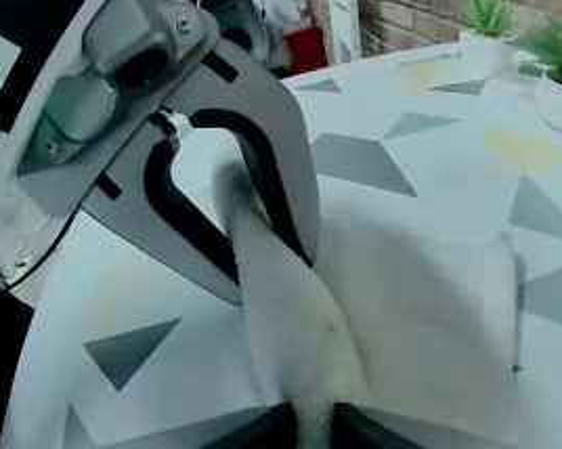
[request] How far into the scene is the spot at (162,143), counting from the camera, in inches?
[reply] Approximately 5.1 inches
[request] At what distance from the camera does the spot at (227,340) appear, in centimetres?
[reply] Approximately 17.1 centimetres
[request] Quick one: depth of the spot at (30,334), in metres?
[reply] Approximately 0.227 metres
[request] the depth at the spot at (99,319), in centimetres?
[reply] Approximately 21.3 centimetres
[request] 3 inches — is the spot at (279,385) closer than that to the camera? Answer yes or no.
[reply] No
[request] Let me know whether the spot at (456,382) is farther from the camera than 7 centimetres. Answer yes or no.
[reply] Yes
